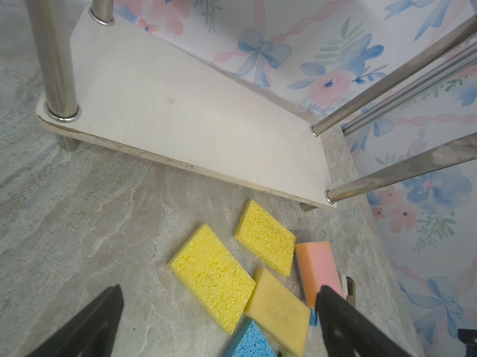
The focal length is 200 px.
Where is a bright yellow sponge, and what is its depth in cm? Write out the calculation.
Location: (204, 264)
Endpoints: (185, 242), (243, 309)
Span in the image = √((243 - 185)² + (309 - 242)²) = 89 px
Real span ≈ 12.2 cm
Depth = focal length × real span / span in the image = 200 × 12.2 / 89 = 27.4 cm
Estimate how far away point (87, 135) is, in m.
0.22
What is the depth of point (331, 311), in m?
0.08
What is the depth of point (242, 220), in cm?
34.6
